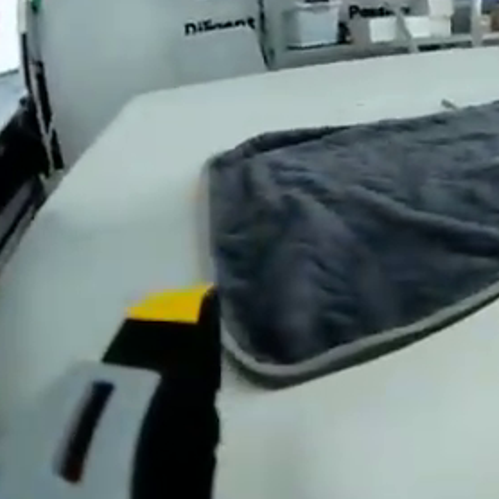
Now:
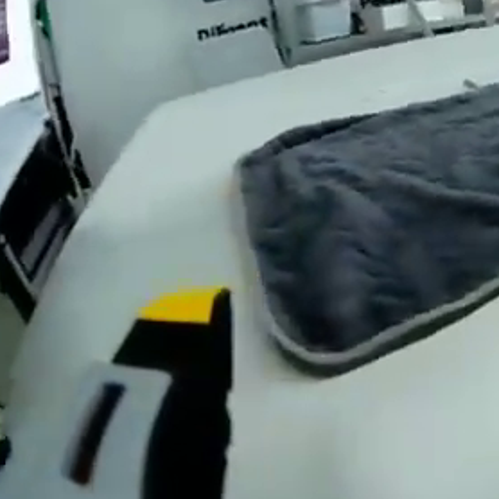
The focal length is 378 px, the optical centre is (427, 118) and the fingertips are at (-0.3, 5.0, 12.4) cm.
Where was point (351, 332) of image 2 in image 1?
[300, 346]
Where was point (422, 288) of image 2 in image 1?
[375, 309]
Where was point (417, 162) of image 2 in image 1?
[386, 180]
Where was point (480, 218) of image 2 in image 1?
[444, 242]
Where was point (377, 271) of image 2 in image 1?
[333, 288]
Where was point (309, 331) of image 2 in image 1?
[259, 341]
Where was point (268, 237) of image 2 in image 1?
[228, 243]
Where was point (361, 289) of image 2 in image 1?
[315, 304]
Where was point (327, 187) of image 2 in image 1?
[292, 196]
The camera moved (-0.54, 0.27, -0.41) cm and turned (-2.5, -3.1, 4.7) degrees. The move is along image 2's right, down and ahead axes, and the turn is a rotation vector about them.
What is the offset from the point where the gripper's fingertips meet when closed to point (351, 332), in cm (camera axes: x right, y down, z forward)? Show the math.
In image 1: (300, 346)
Lens distortion: too large to triangulate
Depth ≈ 16.7 cm
Right of the camera ≈ -3.9 cm
Down from the camera ≈ 10.9 cm
From the fingertips = (right, down, depth) − fingertips = (-3.9, 10.9, 16.7) − (-0.3, 5.0, 12.4) = (-3.6, 5.9, 4.3) cm
If I closed now, would that point be between the fingertips? no
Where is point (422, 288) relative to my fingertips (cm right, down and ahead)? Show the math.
In image 1: (375, 309)
Lens distortion: large, but it has little effect on this depth
Corrected for the turn = (375, 309) rotated by (2.5, 3.1, -4.7) degrees = (411, 291)
Disparity in x = 411 − 422 = -11 px
Pixels from centre = 411 − 427 = -16 px
Depth = (focal length × move right − pixels from centre × move ahead) / disparity = (378 × (-0.54) − (-16) × (-0.41)) / (-11) = (-204.12 − 6.56) / (-11) = -210.68 / (-11) = 19.2 cm
Right of the camera ≈ -0.3 cm
Down from the camera ≈ 9.3 cm
From the fingertips = (right, down, depth) − fingertips = (-0.3, 9.3, 19.2) − (-0.3, 5.0, 12.4) = (0.0, 4.3, 6.8) cm
If I closed now, would that point be between the fingertips? no
